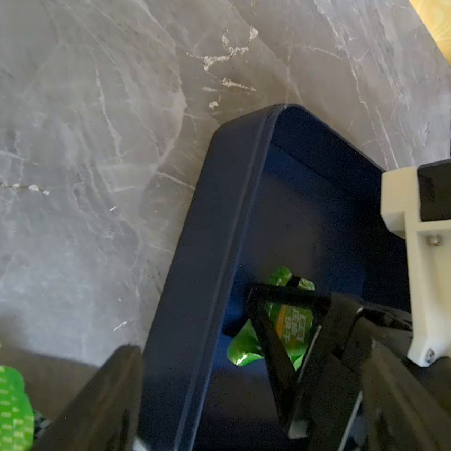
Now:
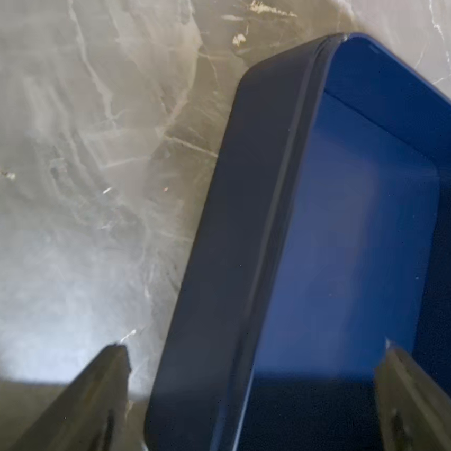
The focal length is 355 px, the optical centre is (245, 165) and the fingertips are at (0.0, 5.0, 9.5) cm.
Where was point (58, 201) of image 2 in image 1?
[77, 214]
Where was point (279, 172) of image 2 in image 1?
[241, 195]
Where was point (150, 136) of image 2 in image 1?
[146, 170]
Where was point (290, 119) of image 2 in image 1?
[249, 159]
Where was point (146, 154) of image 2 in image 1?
[142, 184]
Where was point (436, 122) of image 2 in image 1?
[358, 172]
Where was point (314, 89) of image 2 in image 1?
[264, 141]
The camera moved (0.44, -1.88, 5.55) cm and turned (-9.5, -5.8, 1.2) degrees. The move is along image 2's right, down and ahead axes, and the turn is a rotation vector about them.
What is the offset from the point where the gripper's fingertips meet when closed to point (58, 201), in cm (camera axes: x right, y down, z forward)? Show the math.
Same point in image 1: (77, 214)
Lens distortion: small
With the camera's turn undone = (77, 214) rotated by (9.5, 5.8, -1.2) degrees = (121, 157)
Parallax in x = 121 - 58 = 63 px
Pixels from centre = 121 - 245 = -124 px
Depth = (focal length · move right - pixels from centre · move ahead) / parallax = (355 · 0.44 - (-124) · 5.55) / 63 = (156.2 - (-688.2)) / 63 = 844.4 / 63 = 13.4 cm
Right of the camera = (x - centre x) · depth / focal length = (58 - 245) · 13.4 / 355 = -7.1 cm
Down from the camera = (y - centre y) · depth / focal length = (201 - 165) · 13.4 / 355 = 1.4 cm
Offset = (right, down, depth) - fingertips = (-7.1, 1.4, 13.4) - (0.0, 5.0, 9.5) = (-7.1, -3.6, 3.9) cm
If I closed now, would that point be between the fingertips? no
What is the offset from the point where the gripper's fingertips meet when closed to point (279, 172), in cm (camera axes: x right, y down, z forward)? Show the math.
Same point in image 1: (241, 195)
Lens distortion: small, but non-square pixels can throw off triangulation
Estimated depth ≈ 12.8 cm
Right of the camera = (x - centre x) · depth / focal length = (279 - 245) · 12.8 / 355 = 1.2 cm
Down from the camera = (y - centre y) · depth / focal length = (172 - 165) · 12.8 / 355 = 0.3 cm
Offset = (right, down, depth) - fingertips = (1.2, 0.3, 12.8) - (0.0, 5.0, 9.5) = (1.2, -4.7, 3.3) cm
If I closed now, would that point be between the fingertips? no
